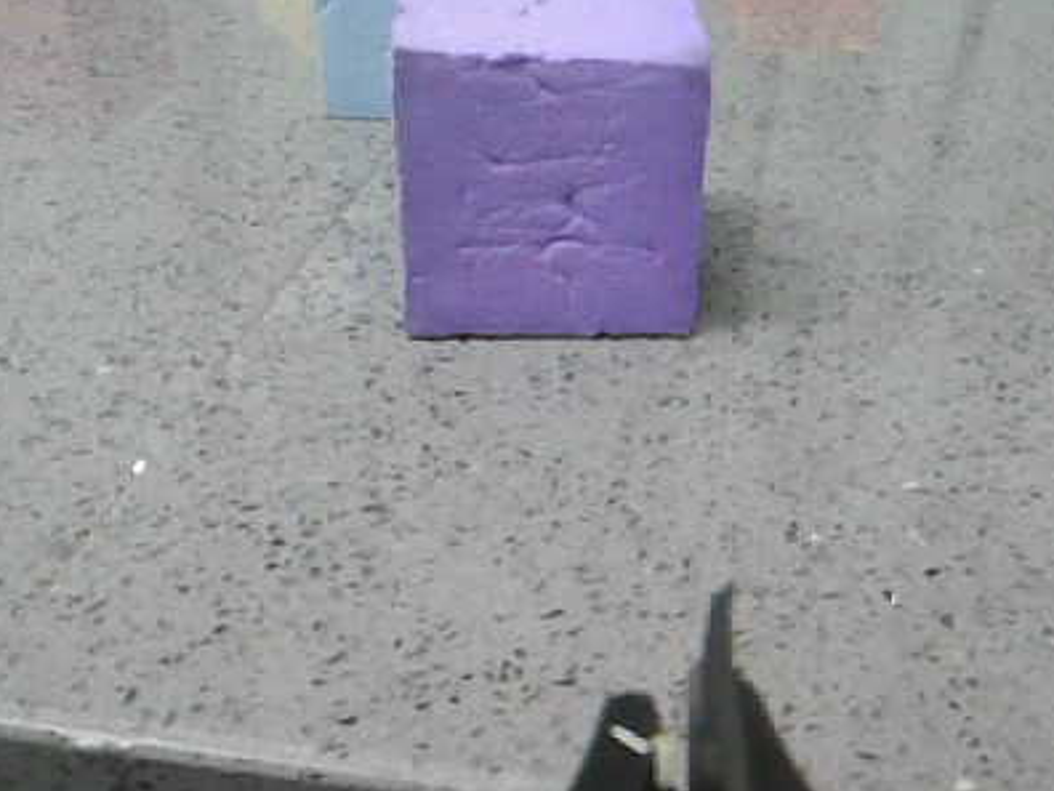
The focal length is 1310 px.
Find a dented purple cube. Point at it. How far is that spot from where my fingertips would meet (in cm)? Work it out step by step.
Where the fingertips would meet: pixel (693, 789), depth ≈ 11.7 cm
Dented purple cube: pixel (557, 147), depth ≈ 24.4 cm
Ahead = object depth - fingertip depth = 24.4 - 11.7 = 12.7 cm
Right of the fingertips ≈ -2.2 cm
Down from the fingertips ≈ -8.4 cm
Distance = √(ahead² + right² + down²) = √(12.7² + (-2.2)² + (-8.4)²) = 15.4 cm
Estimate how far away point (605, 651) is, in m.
0.196
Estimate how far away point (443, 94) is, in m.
0.236
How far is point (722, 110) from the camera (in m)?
0.373
